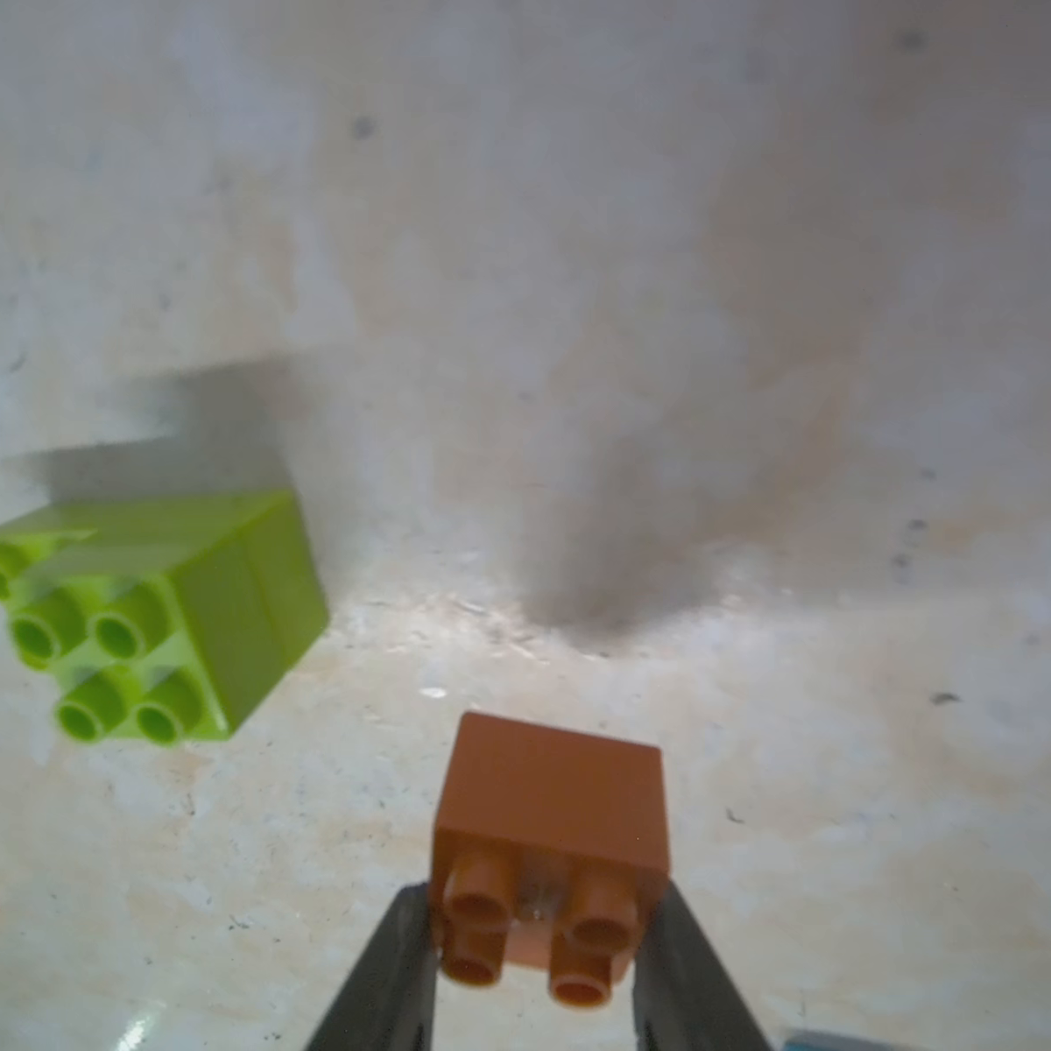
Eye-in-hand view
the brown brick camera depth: 3 inches
